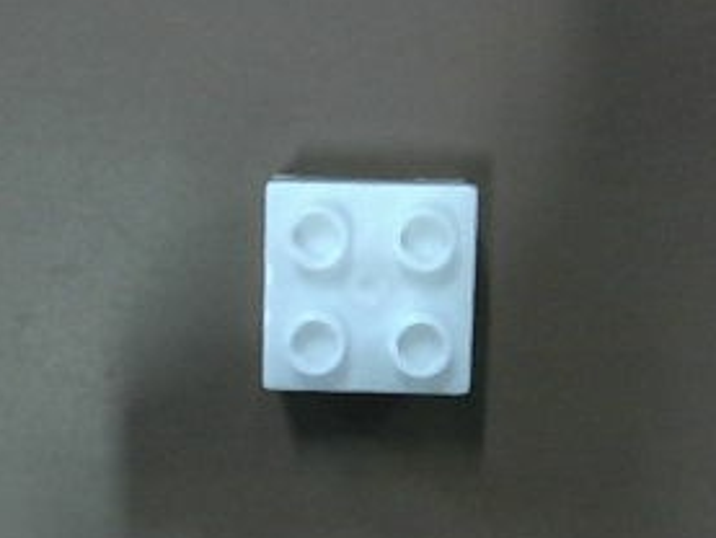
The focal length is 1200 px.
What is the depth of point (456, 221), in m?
0.18
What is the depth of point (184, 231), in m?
0.19
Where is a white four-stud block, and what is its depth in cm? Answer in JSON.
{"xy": [370, 259], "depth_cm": 17.6}
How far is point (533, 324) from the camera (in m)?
0.19
